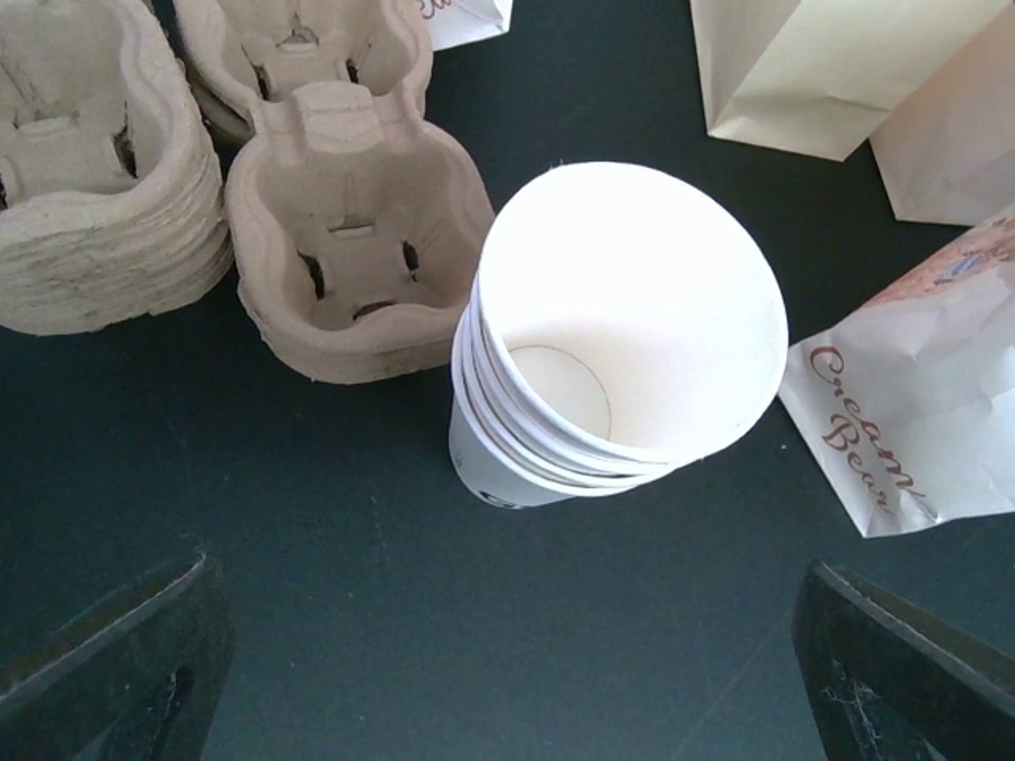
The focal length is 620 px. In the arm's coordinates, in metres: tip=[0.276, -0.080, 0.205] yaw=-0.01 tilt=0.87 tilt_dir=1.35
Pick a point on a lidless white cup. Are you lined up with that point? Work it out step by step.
Lidless white cup: pixel (631, 313)
Spot straight below the gripper: (406, 628)
Error right in the image ≈ 0.064 m
Error up in the image ≈ 0.107 m
Image right, in the arm's axes = (cos(yaw), sin(yaw)) = (cos(-0.01), sin(-0.01)) = (1.000, -0.010)
Image up, in the arm's axes = (-sin(yaw), cos(yaw)) = (0.010, 1.000)
Move = error right × image right + error up × image up = 0.064 × (1.000, -0.010) + 0.107 × (0.010, 1.000) = (0.065, 0.106) m
Target = tip + move = (0.276, -0.080) + (0.065, 0.106) = (0.341, 0.026) m
Length of the move = √(0.065² + 0.106²) = 0.124 m
Lined up (within 0.02 m)? 0.124 ≥ 0.02, so no
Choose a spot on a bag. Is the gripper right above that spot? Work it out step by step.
Bag: pixel (801, 75)
Spot straight below the gripper: (406, 628)
Error right in the image ≈ 0.208 m
Error up in the image ≈ 0.315 m
Image right, in the arm's axes = (cos(yaw), sin(yaw)) = (cos(-0.01), sin(-0.01)) = (1.000, -0.010)
Image up, in the arm's axes = (-sin(yaw), cos(yaw)) = (0.010, 1.000)
Move = error right × image right + error up × image up = 0.208 × (1.000, -0.010) + 0.315 × (0.010, 1.000) = (0.211, 0.313) m
Target = tip + move = (0.276, -0.080) + (0.211, 0.313) = (0.487, 0.233) m
Length of the move = √(0.211² + 0.313²) = 0.377 m
Lined up (within 0.02 m)? 0.377 ≥ 0.02, so no
